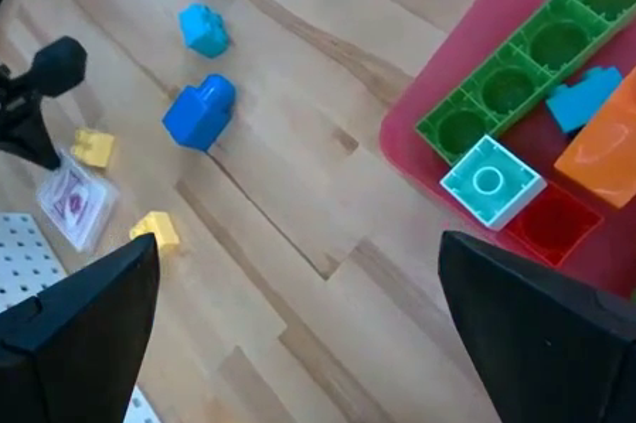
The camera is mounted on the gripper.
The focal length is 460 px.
Say someone nudges the pink tray at pixel (605,262) straight toward the middle of the picture. Would it slide left or right? Answer: left
Does the pink tray at pixel (605,262) appear somewhere other than left of the photo's centre? Answer: yes
Which of the blue block at pixel (574,103) or the teal block at pixel (492,183) survives longer if the picture is cropped upward from its bottom? Answer: the blue block
